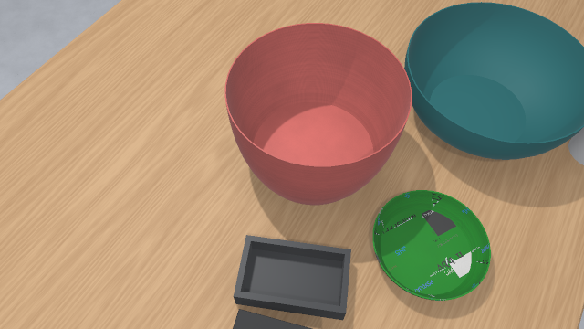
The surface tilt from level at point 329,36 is 89 degrees.
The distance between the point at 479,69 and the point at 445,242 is 0.214 m.
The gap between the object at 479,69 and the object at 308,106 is 0.018 m.
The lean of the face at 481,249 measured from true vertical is 25 degrees.
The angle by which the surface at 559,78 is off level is 63 degrees.
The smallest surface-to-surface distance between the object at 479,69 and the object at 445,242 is 0.045 m.
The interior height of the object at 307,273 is 0.018 m.
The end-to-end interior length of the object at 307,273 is 0.080 m.
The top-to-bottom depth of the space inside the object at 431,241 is 0.019 m.
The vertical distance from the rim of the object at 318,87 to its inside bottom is 0.093 m.
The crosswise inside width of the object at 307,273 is 0.043 m.
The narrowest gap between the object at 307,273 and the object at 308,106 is 0.037 m.
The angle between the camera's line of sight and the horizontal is 58 degrees.
